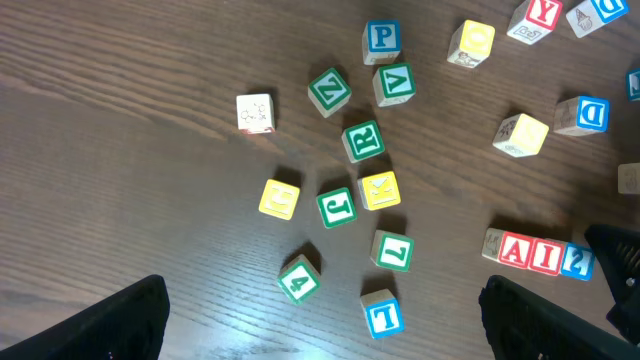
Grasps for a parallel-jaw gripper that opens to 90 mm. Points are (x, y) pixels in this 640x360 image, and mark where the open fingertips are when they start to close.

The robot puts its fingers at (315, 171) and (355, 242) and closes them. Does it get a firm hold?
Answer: Yes

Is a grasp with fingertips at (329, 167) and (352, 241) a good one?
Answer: Yes

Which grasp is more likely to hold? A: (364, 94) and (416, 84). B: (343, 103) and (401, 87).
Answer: A

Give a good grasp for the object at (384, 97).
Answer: [[355, 88], [425, 91]]

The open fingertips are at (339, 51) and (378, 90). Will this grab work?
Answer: No

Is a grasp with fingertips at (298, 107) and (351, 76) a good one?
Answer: Yes

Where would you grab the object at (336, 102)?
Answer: [[307, 113], [349, 81]]

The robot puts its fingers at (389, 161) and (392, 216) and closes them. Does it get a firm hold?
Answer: Yes

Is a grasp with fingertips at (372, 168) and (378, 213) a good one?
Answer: Yes

